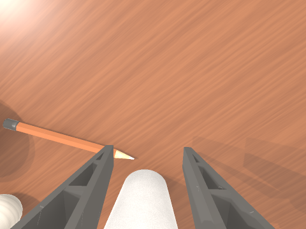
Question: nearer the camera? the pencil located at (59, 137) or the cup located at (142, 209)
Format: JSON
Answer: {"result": "cup"}

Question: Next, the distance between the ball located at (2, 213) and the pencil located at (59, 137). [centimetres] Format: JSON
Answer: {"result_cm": 9.6}

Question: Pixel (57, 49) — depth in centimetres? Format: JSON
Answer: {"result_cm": 20.4}

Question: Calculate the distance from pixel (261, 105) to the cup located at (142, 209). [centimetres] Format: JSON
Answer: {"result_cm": 14.6}

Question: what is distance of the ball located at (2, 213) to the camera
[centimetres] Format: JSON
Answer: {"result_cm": 22.2}

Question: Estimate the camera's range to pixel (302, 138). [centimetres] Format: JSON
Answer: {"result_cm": 22.6}

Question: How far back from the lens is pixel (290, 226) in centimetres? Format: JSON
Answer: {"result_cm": 26.0}

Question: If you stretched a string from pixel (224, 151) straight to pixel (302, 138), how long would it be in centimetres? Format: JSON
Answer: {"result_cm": 7.8}

